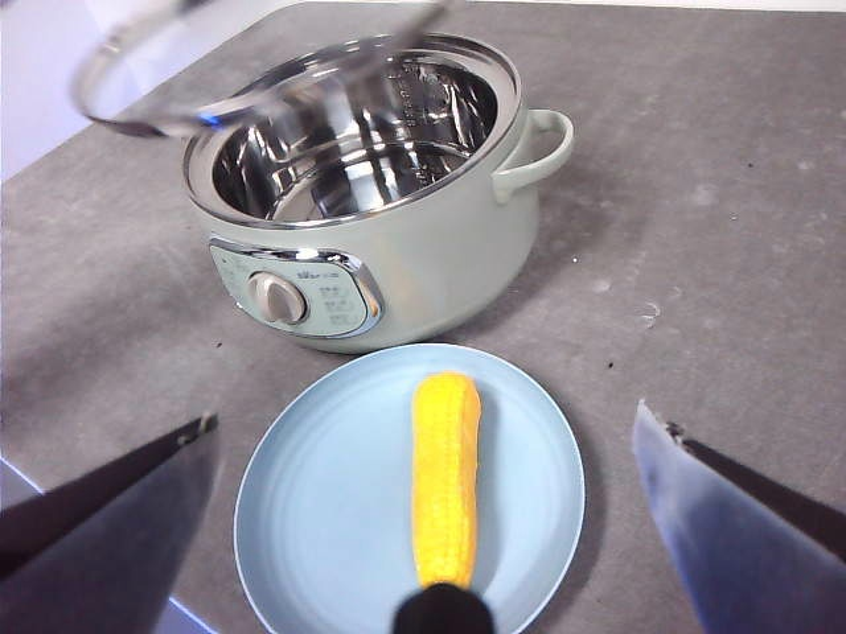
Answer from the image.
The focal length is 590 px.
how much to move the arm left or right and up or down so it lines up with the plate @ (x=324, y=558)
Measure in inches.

left 2.4, then down 6.9

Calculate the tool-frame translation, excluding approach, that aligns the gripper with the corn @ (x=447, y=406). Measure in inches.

right 0.3, then down 4.1

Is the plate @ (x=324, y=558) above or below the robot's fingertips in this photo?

below

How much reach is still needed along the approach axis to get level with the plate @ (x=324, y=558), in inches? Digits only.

5.8

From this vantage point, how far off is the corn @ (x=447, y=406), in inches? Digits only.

13.8

